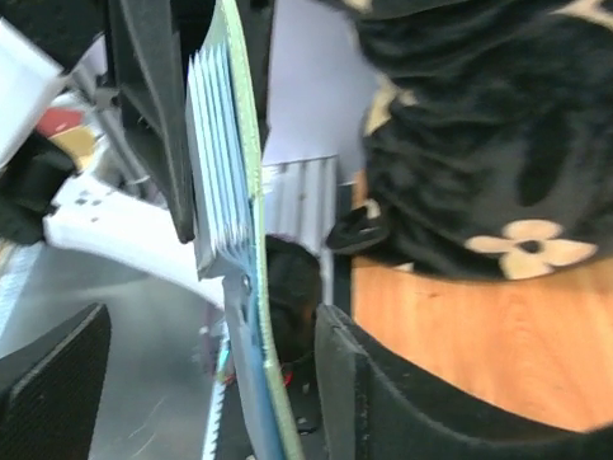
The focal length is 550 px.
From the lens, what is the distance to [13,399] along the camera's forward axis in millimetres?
79

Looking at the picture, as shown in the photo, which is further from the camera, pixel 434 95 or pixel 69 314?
pixel 69 314

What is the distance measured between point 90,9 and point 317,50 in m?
0.421

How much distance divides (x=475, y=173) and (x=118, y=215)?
327 millimetres

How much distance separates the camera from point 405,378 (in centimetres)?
9.6

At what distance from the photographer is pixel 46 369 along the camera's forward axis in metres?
0.092

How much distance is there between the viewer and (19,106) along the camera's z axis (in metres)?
0.380

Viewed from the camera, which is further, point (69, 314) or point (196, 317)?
point (69, 314)

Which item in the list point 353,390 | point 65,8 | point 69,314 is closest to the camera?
point 353,390

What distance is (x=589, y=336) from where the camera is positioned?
0.557 metres

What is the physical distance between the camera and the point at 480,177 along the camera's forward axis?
0.518 m

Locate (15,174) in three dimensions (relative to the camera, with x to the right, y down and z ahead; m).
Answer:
(-0.266, -0.051, 0.471)

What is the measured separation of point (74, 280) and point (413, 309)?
0.472 meters

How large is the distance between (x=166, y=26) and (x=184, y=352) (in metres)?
0.504

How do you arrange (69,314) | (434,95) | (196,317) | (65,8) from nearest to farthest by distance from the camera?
1. (65,8)
2. (434,95)
3. (196,317)
4. (69,314)

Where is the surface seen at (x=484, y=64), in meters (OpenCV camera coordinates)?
(0.137, -0.129, 0.452)

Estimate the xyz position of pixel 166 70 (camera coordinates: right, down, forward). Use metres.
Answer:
(-0.049, -0.056, 0.188)

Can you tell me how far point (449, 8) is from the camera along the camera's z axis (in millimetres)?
435

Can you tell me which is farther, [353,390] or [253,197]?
[253,197]

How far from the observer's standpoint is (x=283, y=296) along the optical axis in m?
0.493

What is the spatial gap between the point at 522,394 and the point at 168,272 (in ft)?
1.143

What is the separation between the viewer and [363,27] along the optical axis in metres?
0.507

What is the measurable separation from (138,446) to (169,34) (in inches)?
19.58
